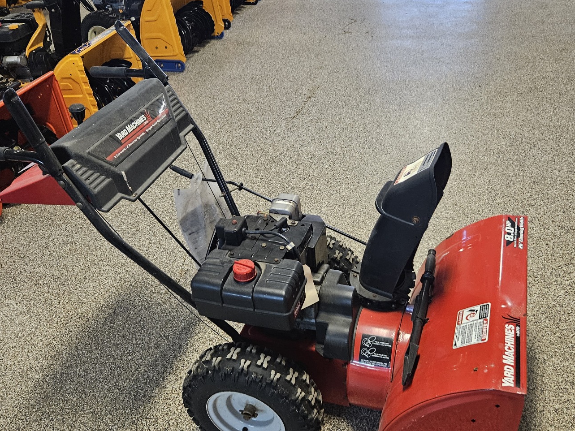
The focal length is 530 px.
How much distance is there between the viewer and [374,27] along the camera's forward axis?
498 cm

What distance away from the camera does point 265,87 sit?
3.95 metres

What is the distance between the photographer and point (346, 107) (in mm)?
3559

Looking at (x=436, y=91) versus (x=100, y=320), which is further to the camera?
(x=436, y=91)

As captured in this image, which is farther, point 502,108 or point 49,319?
point 502,108

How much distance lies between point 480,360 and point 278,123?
8.52ft

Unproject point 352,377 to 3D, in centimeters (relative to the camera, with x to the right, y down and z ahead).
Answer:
(17, 43, 139)

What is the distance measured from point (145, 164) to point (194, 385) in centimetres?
58

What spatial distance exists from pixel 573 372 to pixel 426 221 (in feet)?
2.99

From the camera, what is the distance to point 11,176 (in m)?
2.90

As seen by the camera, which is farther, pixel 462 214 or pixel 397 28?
pixel 397 28

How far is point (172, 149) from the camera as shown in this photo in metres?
1.45

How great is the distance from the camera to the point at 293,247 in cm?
135

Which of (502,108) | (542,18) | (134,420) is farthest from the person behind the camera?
(542,18)

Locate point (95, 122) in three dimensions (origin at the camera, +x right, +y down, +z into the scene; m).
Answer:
(-0.45, -0.22, 1.28)

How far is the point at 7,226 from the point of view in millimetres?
2704

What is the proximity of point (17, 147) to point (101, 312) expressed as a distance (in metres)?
1.22

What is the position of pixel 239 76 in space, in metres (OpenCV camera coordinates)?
(-0.36, -1.07, 4.18)

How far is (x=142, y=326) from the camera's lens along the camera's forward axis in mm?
2026

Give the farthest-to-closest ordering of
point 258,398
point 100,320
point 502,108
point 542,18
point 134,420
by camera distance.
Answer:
1. point 542,18
2. point 502,108
3. point 100,320
4. point 134,420
5. point 258,398

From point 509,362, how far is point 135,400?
48.6 inches

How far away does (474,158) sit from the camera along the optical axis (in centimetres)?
285

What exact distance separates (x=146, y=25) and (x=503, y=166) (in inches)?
114
